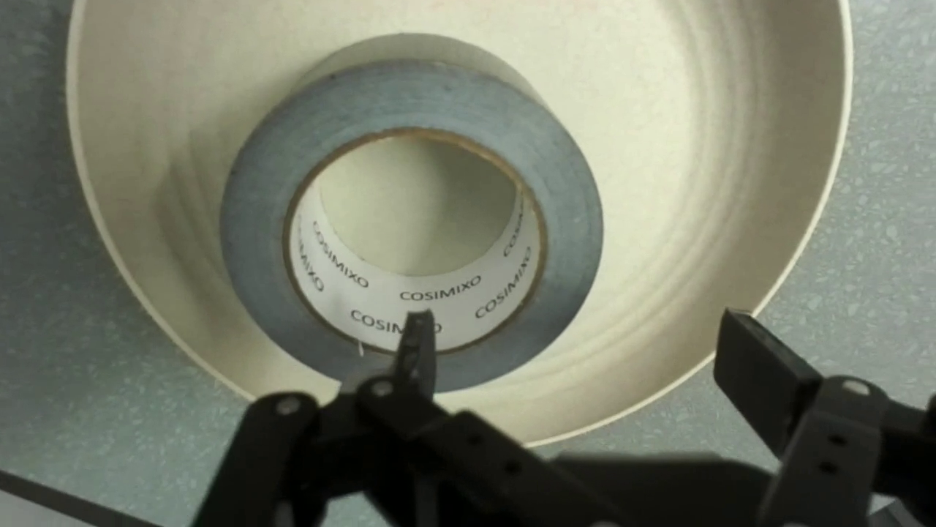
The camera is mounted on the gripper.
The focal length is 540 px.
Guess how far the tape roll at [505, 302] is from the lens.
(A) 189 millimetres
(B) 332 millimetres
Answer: A
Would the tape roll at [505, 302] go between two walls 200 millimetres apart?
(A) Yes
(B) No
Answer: A
